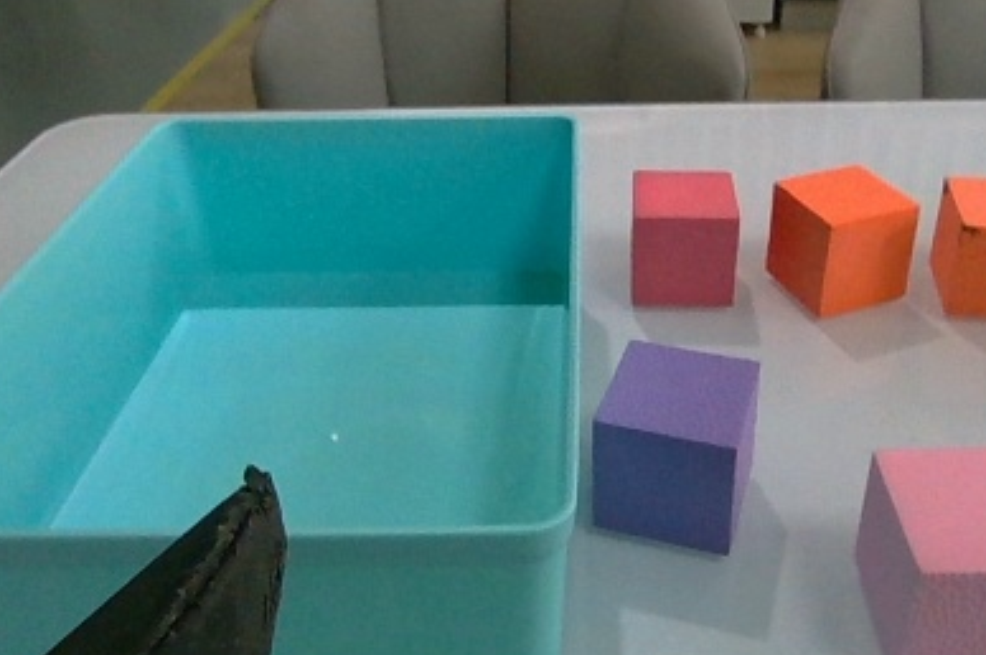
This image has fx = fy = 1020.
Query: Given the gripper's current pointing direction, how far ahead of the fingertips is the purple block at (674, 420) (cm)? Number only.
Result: 23.8
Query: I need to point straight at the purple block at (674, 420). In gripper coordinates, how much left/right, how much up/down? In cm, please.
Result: right by 3.0 / down by 18.8
